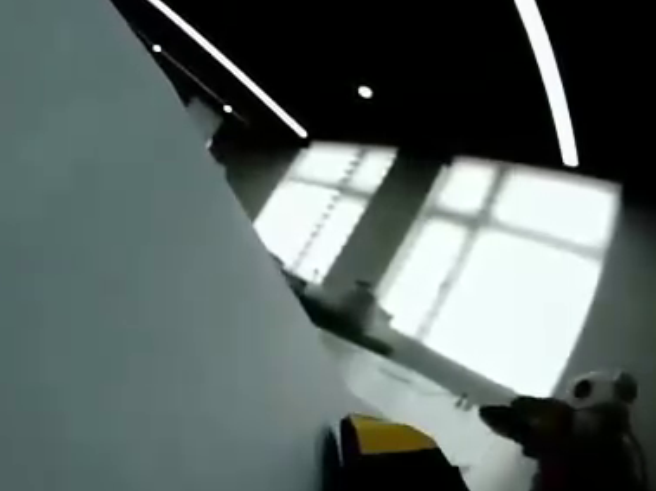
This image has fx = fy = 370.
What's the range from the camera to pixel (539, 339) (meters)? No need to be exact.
2.08 m

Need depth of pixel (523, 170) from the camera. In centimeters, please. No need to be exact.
278 cm

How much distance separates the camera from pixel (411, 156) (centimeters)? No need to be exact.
370 cm

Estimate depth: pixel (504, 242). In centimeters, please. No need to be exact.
260 cm

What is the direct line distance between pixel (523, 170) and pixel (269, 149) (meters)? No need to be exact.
4.07 m

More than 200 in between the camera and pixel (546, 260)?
no

